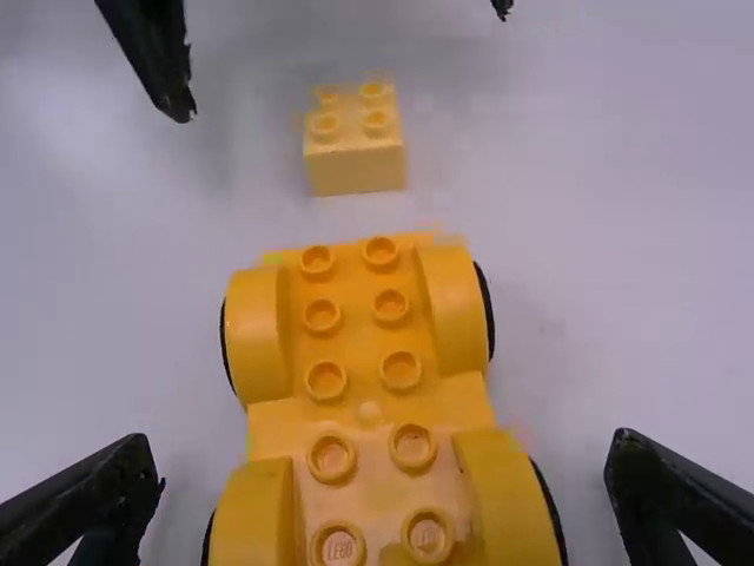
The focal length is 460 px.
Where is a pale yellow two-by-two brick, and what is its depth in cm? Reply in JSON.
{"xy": [355, 155], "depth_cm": 14.6}
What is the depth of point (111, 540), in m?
0.082
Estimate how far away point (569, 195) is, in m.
0.156
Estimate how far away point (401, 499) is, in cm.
8.6
